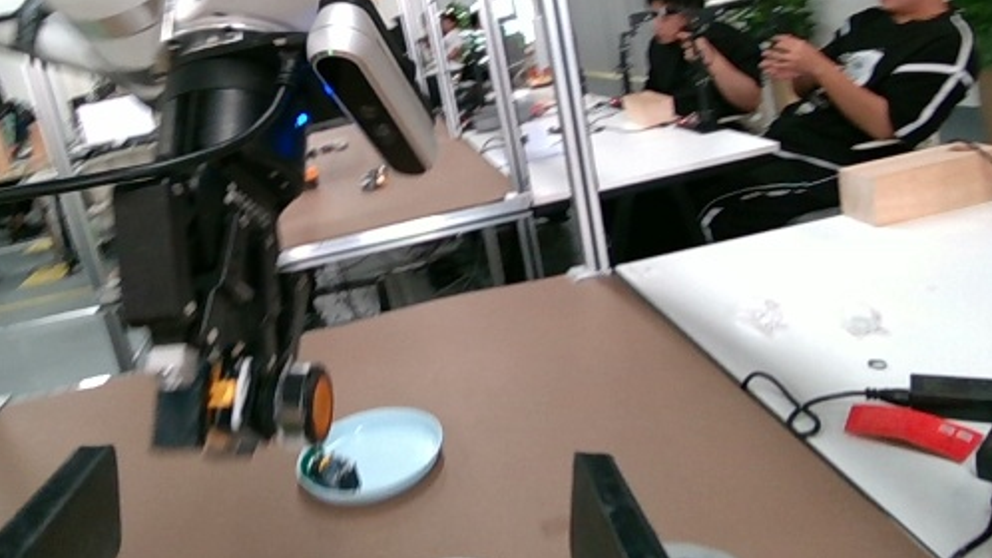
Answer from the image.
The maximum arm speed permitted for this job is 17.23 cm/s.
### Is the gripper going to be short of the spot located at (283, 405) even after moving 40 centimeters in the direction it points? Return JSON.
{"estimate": false}

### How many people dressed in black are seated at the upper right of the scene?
Two people.

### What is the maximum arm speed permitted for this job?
17.23 cm/s.

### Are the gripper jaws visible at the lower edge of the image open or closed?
They are open.

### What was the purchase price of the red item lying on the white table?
The price of that item cannot be determined from the photo.

